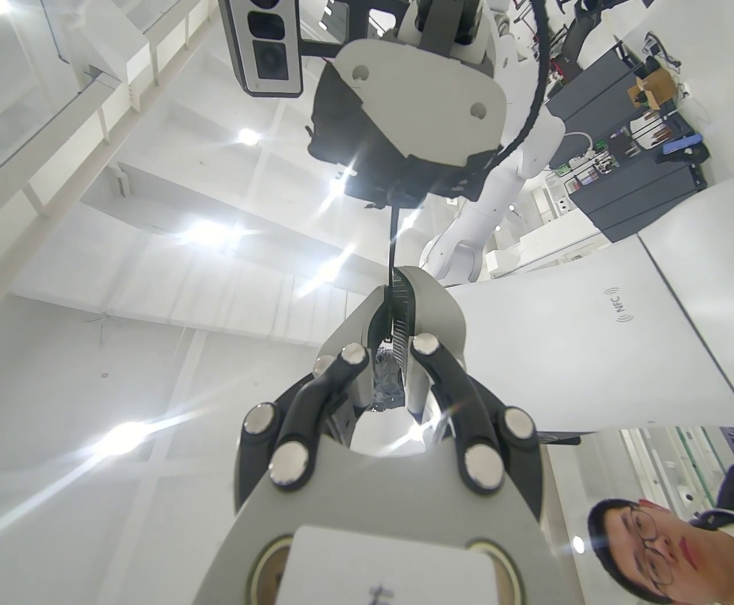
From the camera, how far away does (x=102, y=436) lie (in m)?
3.378

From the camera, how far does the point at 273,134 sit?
5.792m

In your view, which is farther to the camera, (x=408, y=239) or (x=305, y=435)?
(x=408, y=239)

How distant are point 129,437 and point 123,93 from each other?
5.216m

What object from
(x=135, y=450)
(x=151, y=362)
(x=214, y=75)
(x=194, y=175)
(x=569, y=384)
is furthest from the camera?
(x=214, y=75)

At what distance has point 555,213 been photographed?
6196 mm

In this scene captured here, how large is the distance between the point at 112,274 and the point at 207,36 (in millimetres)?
5183

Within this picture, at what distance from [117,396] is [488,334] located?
5343 millimetres

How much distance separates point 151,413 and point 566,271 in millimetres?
5341

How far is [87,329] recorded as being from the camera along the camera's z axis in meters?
3.734

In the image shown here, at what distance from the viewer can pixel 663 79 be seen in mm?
3326

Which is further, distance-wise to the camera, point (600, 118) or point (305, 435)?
point (600, 118)

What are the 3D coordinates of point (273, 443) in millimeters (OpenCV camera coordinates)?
(-30, 41, 65)

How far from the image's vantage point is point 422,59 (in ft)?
0.275

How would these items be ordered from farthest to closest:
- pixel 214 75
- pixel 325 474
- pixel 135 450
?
pixel 214 75 → pixel 135 450 → pixel 325 474

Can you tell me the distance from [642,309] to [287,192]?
6425 mm

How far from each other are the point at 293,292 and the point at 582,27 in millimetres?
5591

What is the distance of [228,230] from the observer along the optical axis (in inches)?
204.35

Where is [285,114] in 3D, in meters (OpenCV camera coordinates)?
(-2.466, -4.014, 6.055)

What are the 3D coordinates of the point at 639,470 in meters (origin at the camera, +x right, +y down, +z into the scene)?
(4.310, 3.226, 4.396)

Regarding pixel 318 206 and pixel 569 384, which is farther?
pixel 318 206

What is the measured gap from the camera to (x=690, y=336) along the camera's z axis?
8.50 inches

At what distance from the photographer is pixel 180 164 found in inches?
183.83
